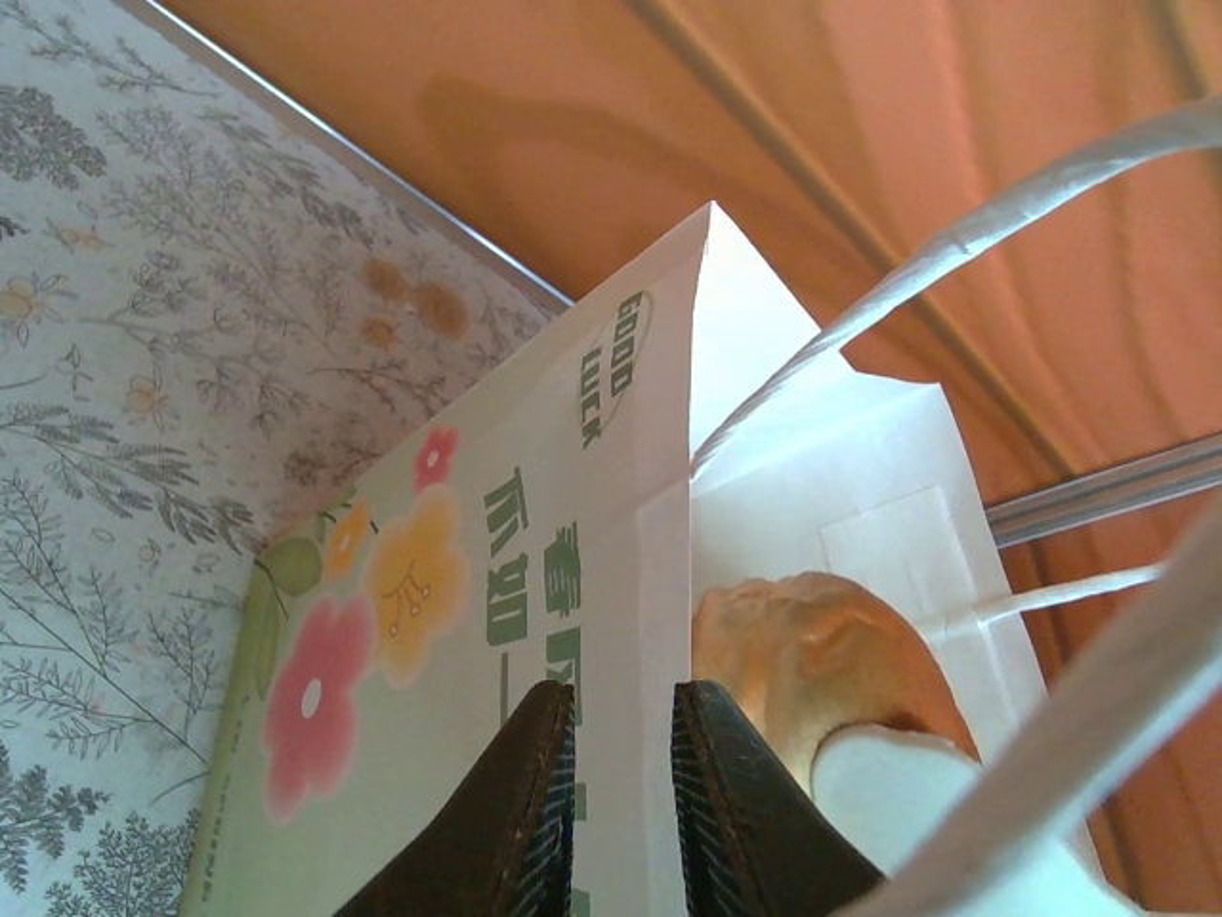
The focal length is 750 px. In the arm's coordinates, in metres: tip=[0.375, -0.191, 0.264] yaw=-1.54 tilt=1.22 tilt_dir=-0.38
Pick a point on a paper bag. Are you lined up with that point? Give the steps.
Paper bag: at (537, 539)
Spot straight below the gripper: (62, 850)
Error right in the picture ≈ 0.025 m
Error up in the picture ≈ 0.050 m
Picture right, in the arm's axes = (cos(yaw), sin(yaw)) = (cos(-1.54), sin(-1.54)) = (0.031, -1.000)
Picture up, in the arm's axes = (-sin(yaw), cos(yaw)) = (1.000, 0.031)
Move = error right × picture right + error up × picture up = 0.025 × (0.031, -1.000) + 0.050 × (1.000, 0.031) = (0.051, -0.023) m
Target = tip + move = (0.375, -0.191) + (0.051, -0.023) = (0.426, -0.214) m
Distance to move = √(0.051² + (-0.023)²) = 0.056 m
Lined up (within 0.02 m)? 0.056 ≥ 0.02, so no
